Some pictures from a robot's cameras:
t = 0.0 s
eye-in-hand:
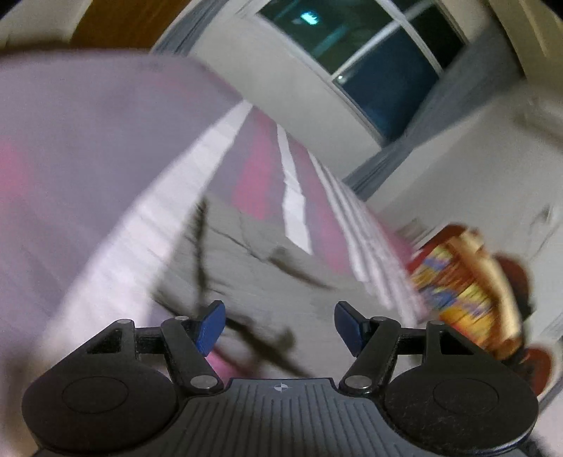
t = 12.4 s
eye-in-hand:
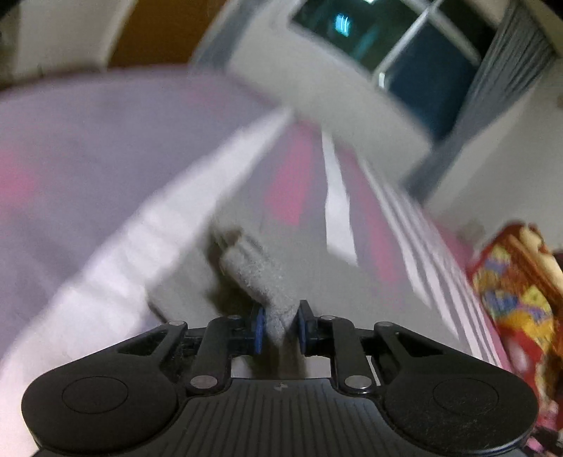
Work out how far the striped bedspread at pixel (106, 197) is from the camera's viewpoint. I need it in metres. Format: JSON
{"answer_m": 0.19}
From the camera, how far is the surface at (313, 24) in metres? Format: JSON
{"answer_m": 1.38}
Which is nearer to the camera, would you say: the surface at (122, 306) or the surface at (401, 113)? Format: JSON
{"answer": "surface at (122, 306)"}
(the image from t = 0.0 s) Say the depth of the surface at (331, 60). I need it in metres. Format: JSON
{"answer_m": 1.61}
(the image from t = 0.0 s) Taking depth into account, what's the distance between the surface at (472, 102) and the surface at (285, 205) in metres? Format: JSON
{"answer_m": 2.44}
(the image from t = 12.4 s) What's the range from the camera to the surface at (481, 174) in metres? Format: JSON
{"answer_m": 1.75}
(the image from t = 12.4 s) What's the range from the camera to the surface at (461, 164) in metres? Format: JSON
{"answer_m": 1.80}
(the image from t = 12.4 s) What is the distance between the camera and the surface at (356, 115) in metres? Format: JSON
{"answer_m": 1.72}
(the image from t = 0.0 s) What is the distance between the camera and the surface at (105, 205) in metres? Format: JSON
{"answer_m": 0.18}
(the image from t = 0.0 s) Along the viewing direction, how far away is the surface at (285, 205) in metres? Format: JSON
{"answer_m": 0.48}
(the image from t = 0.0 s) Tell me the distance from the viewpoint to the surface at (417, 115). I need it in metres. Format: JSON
{"answer_m": 1.78}
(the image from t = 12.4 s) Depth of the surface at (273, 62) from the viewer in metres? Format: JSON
{"answer_m": 1.52}
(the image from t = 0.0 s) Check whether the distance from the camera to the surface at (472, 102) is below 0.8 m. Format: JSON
{"answer": false}
